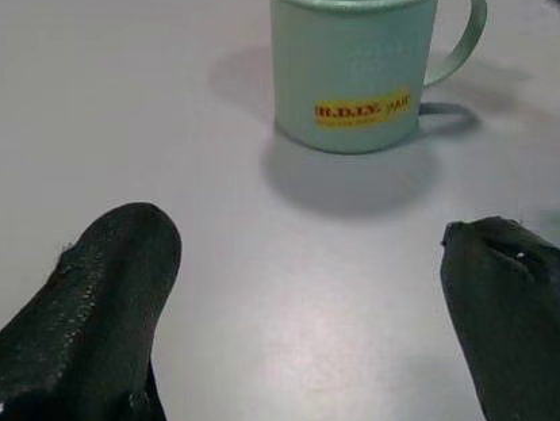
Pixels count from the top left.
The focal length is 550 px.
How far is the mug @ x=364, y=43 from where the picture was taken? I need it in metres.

Around 0.242 meters

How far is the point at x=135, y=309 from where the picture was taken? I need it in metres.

Around 0.077 meters

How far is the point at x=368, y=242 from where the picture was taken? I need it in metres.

Around 0.244 meters

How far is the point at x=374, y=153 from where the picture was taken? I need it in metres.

Around 0.288 meters

